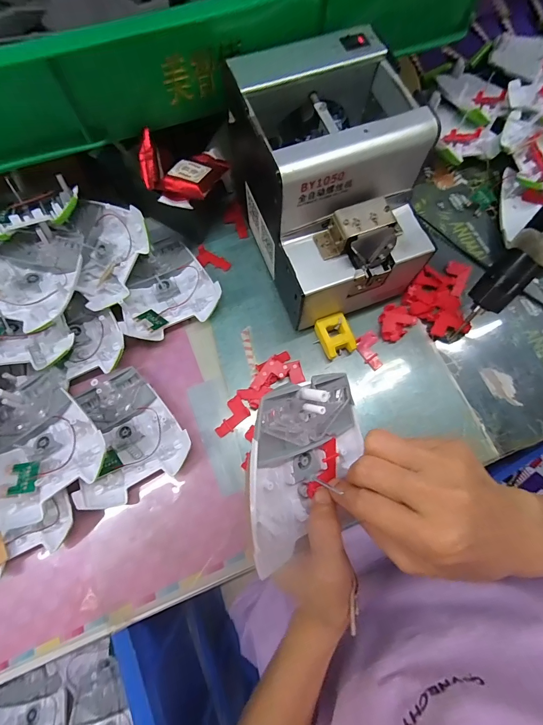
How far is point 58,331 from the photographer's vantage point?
0.310 m

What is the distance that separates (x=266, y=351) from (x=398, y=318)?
13.9 cm

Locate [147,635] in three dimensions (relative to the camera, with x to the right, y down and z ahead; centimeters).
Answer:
(-13.9, 30.6, 37.1)

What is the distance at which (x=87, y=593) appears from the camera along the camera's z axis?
0.895 ft

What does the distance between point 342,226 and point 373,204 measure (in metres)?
0.031

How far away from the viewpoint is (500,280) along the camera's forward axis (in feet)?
0.962

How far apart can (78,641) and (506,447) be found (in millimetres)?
404

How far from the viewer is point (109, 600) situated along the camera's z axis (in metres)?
0.270

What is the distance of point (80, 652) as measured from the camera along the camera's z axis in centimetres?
37.8

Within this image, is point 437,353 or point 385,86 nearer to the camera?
point 385,86

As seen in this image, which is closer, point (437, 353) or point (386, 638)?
point (386, 638)

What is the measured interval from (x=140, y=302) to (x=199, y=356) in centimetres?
8.5

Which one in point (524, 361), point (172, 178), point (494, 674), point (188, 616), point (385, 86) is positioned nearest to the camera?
point (494, 674)

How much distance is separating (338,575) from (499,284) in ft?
0.897

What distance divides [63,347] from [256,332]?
0.589ft

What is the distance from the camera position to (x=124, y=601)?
0.887ft

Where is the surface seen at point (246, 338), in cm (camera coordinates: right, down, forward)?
(-2.6, -2.5, 34.0)

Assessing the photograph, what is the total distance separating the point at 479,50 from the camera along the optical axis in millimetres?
447

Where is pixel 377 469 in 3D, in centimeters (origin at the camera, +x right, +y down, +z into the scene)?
(5.8, 5.8, 18.0)

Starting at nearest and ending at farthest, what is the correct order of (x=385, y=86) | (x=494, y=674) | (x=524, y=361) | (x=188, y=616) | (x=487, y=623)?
(x=494, y=674), (x=487, y=623), (x=385, y=86), (x=524, y=361), (x=188, y=616)

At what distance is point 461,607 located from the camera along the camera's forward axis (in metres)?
0.256

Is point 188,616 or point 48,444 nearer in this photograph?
point 48,444

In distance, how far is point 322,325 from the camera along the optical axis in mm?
325
